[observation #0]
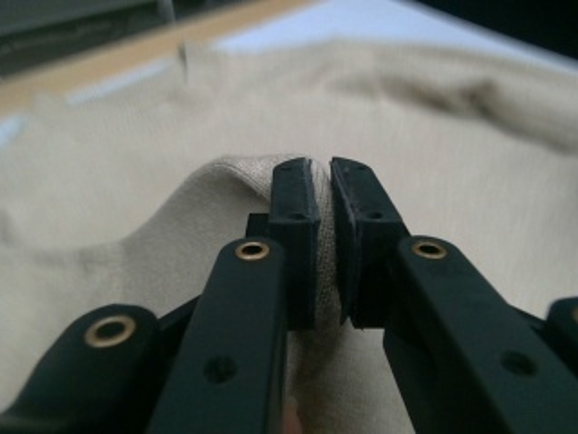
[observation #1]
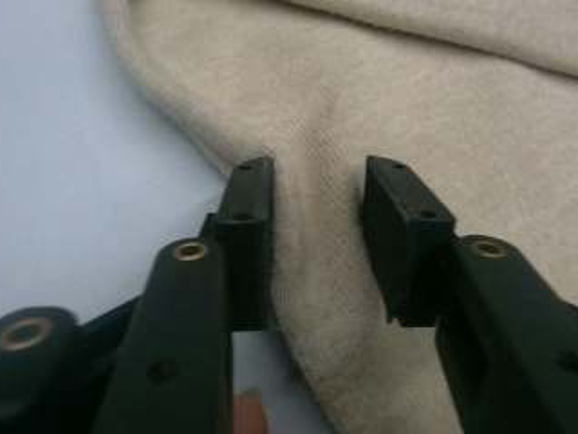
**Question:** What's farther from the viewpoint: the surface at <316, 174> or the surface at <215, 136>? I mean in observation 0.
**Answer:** The surface at <215, 136> is more distant.

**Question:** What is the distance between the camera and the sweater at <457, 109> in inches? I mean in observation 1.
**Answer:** About 5 in from the camera.

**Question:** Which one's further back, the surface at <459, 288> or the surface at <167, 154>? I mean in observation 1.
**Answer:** The surface at <167, 154> is deeper.

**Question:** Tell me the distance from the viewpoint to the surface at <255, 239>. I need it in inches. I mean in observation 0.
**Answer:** 3 in from the camera.

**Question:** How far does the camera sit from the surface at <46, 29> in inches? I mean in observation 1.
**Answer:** 5 in, roughly.

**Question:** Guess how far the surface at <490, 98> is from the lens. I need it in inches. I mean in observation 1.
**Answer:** Roughly 5 in.

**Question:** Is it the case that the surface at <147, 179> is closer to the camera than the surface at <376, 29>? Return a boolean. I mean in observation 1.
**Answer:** True

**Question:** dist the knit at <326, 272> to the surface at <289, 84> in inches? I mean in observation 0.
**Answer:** Around 12 in.

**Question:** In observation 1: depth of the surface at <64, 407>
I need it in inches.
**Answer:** 2 in.

